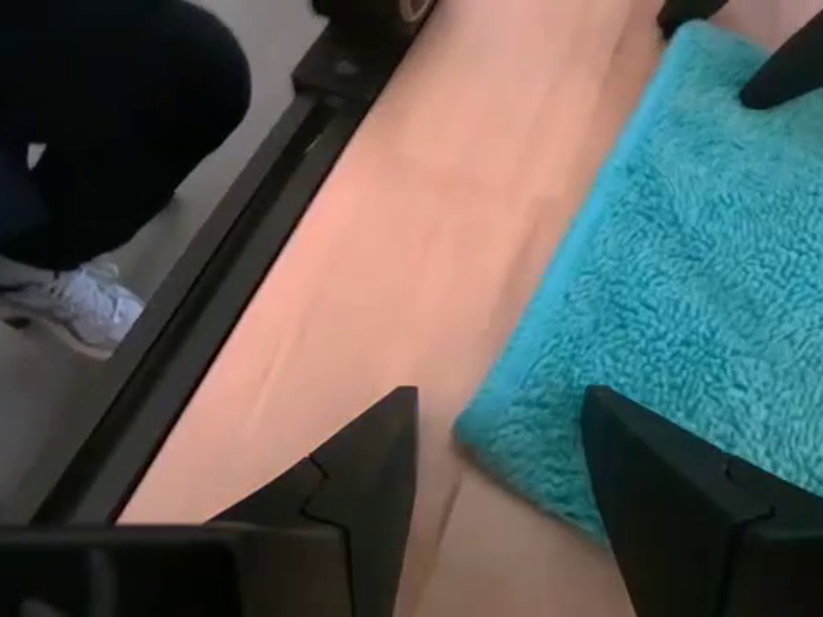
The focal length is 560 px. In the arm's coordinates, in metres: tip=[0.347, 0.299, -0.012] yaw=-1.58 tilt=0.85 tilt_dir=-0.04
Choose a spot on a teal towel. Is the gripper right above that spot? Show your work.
Teal towel: pixel (775, 290)
Spot straight below the gripper: (510, 411)
Error right in the image ~ 0.063 m
Error up in the image ~ 0.030 m
Image right, in the arm's axes = (cos(yaw), sin(yaw)) = (cos(-1.58), sin(-1.58)) = (-0.009, -1.000)
Image up, in the arm's axes = (-sin(yaw), cos(yaw)) = (1.000, -0.009)
Move = error right * image right + error up * image up = 0.063 * (-0.009, -1.000) + 0.030 * (1.000, -0.009) = (0.029, -0.063) m
New position = tip + move = (0.347, 0.299) + (0.029, -0.063) = (0.376, 0.236) m
Length of the move = sqrt(0.029**2 + (-0.063)**2) = 0.069 m
Lined up (within 0.02 m)? 0.069 >= 0.02, so no
